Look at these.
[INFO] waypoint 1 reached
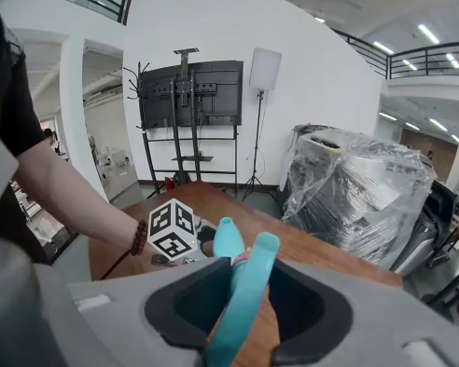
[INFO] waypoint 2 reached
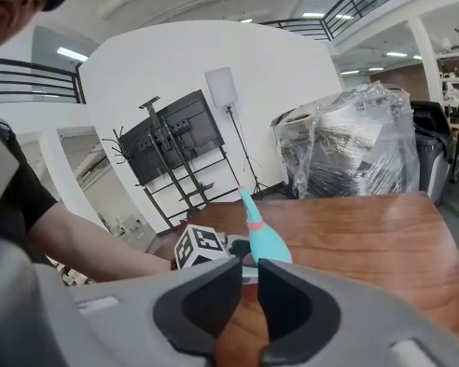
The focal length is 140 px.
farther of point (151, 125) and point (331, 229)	point (151, 125)
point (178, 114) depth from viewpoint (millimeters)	1458
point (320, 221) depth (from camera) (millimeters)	340
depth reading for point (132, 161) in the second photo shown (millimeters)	1535
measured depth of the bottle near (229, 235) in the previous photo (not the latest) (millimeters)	277
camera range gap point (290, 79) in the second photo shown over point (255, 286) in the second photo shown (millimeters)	1222
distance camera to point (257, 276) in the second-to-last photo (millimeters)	74
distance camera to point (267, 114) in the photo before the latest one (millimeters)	1449
